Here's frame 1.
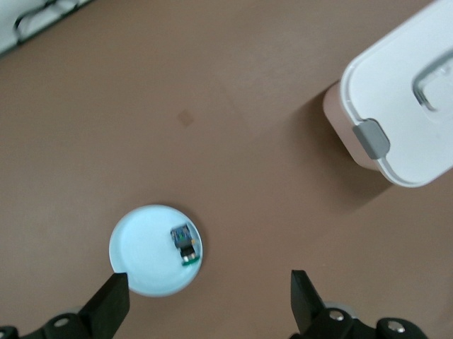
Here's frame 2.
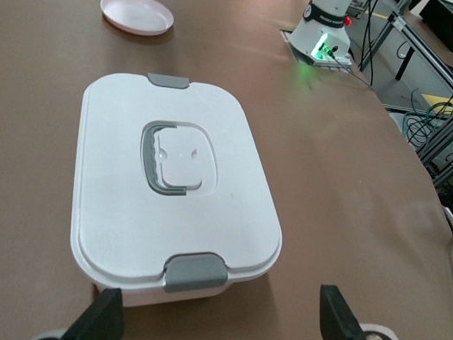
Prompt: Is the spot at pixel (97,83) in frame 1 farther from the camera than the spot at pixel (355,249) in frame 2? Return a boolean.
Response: false

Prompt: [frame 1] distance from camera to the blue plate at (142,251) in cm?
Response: about 57.1 centimetres

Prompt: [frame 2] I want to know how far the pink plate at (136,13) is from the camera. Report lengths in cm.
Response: about 91.1 centimetres

